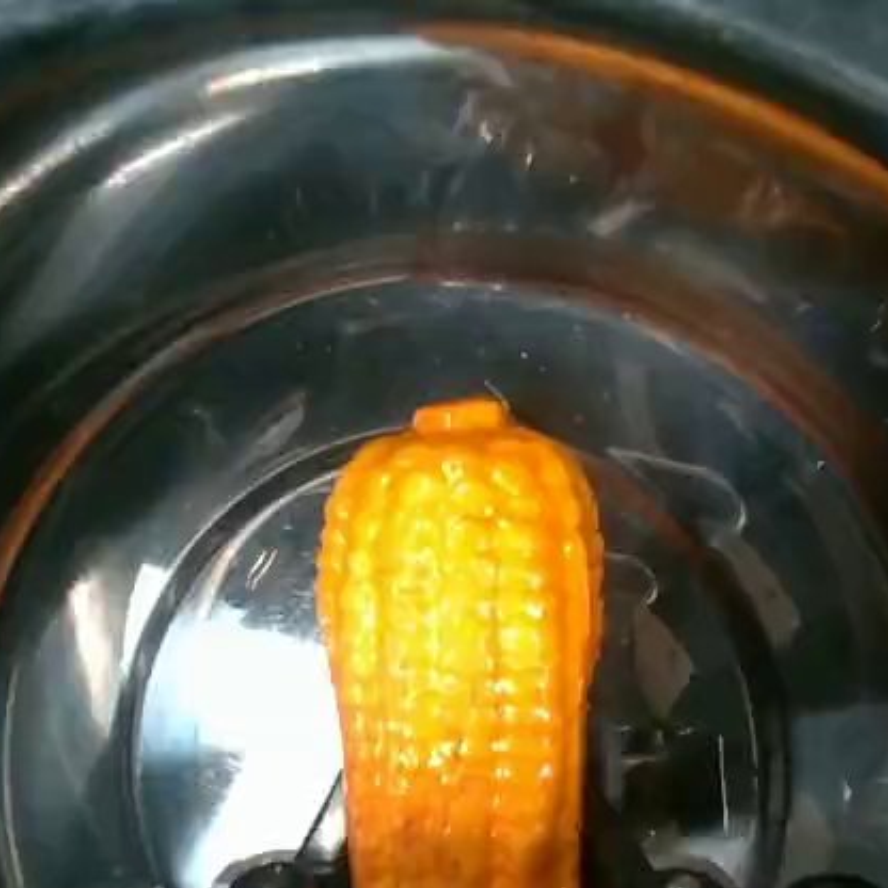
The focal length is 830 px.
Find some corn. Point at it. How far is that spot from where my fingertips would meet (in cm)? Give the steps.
Where the fingertips would meet: at (476, 805), depth ≈ 15.6 cm
Corn: at (460, 553), depth ≈ 11.9 cm
Ahead = object depth − fingertip depth = 11.9 − 15.6 = -3.7 cm
Right of the fingertips ≈ 0.0 cm
Down from the fingertips ≈ -4.9 cm
Distance = √(ahead² + right² + down²) = √((-3.7)² + 0.0² + (-4.9)²) = 6.1 cm
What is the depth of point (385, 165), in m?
0.159
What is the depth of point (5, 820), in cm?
17.6
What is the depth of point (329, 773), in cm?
17.4
